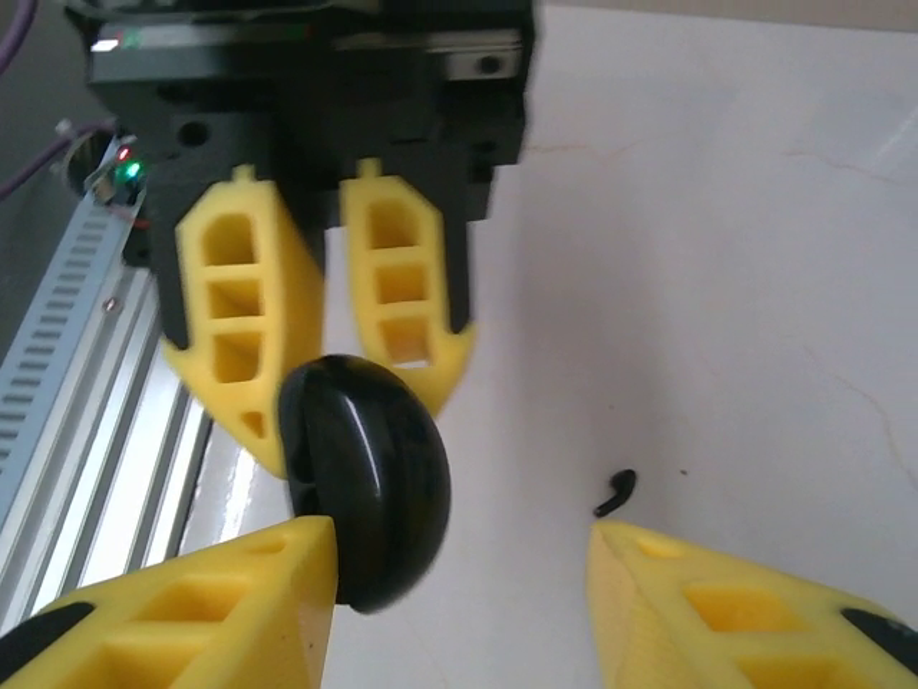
Per the wrist feed, pointing the jaws at the glossy black round disc at <365, 481> needs a move up.
The z-distance from the camera to the glossy black round disc at <365, 481> is nine centimetres.
